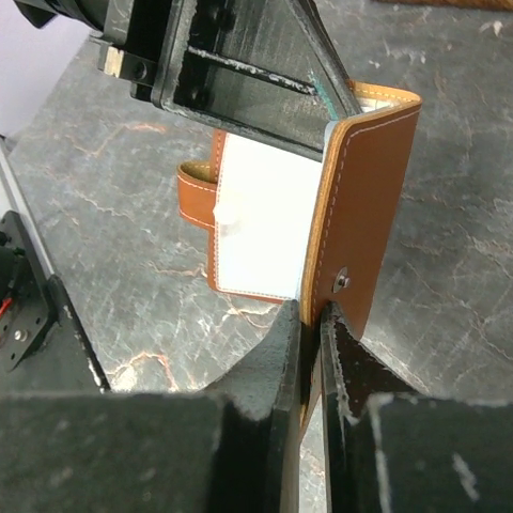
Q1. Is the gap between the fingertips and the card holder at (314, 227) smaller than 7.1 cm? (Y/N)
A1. Y

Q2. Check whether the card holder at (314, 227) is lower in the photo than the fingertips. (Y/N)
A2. N

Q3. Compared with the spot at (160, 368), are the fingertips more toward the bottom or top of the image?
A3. top

